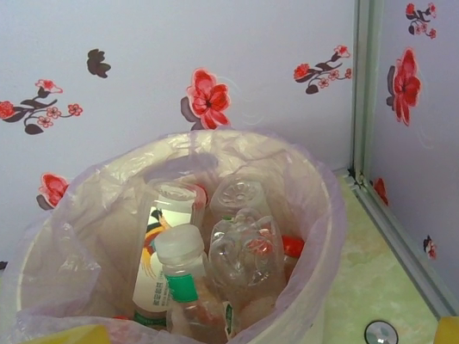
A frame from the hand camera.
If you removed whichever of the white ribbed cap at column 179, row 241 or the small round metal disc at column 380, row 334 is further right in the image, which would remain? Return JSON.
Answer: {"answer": "the white ribbed cap"}
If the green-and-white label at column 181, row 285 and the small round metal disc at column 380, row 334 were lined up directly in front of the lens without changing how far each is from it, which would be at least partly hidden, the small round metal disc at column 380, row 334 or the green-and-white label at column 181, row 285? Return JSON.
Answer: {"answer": "the small round metal disc"}
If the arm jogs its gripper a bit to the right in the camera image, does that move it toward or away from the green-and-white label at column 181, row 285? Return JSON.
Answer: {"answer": "away from"}
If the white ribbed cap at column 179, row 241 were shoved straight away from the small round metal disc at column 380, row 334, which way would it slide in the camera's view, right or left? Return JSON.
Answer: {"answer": "left"}
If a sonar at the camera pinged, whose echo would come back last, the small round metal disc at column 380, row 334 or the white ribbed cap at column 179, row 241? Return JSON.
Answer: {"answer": "the small round metal disc"}
